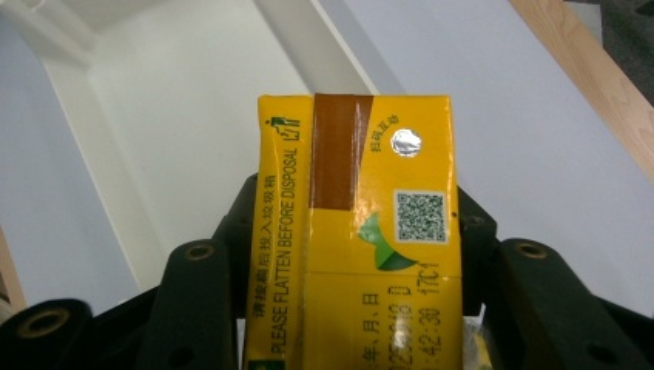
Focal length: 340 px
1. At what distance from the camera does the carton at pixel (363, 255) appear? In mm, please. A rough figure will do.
72 millimetres
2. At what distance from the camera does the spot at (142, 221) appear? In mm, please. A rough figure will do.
269 millimetres
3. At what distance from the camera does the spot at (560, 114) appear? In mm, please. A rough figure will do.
295 millimetres
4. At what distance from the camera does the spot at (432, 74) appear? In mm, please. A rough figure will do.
305 millimetres
